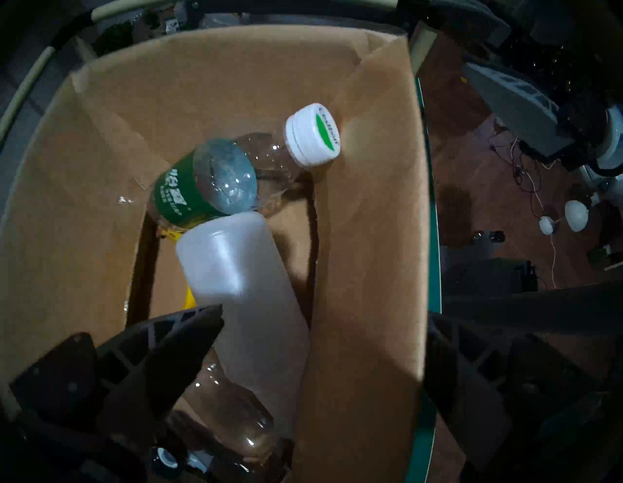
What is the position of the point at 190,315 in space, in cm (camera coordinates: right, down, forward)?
(-4.8, 2.9, 9.1)

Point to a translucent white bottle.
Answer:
(242, 286)

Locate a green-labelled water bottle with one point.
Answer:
[215,182]

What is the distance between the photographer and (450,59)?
1525mm

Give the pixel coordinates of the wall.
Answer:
[364,236]

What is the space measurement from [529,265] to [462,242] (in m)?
0.413

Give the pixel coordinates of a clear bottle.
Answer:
[233,422]

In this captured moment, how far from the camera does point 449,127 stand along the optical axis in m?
1.290

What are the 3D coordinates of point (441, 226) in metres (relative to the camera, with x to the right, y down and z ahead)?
(0.636, -0.077, 1.103)

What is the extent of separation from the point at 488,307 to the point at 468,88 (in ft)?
5.473

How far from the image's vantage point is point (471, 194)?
1183 millimetres

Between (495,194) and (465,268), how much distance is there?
2.150 ft

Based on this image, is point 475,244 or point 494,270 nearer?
point 494,270

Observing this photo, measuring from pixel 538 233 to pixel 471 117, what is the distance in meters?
0.830

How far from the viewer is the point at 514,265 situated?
2.323ft

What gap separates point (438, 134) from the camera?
125.7 cm

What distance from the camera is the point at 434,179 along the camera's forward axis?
116.9cm

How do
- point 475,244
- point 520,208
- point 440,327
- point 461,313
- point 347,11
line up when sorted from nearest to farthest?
point 440,327 → point 347,11 → point 461,313 → point 475,244 → point 520,208

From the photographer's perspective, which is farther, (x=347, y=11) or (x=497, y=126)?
(x=497, y=126)

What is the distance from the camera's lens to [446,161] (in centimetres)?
121.1

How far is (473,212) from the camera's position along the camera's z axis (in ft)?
3.789
